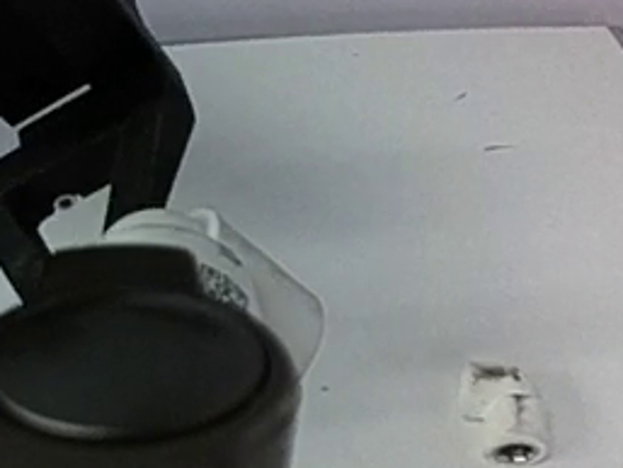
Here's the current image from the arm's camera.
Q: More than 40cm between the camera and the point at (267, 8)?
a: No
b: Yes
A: b
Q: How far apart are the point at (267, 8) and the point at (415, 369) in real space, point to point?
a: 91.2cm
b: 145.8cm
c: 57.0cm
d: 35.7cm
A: d
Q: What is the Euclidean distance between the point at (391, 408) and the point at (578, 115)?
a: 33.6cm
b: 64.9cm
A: a
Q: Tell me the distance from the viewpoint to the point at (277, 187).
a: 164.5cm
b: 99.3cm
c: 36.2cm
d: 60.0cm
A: d
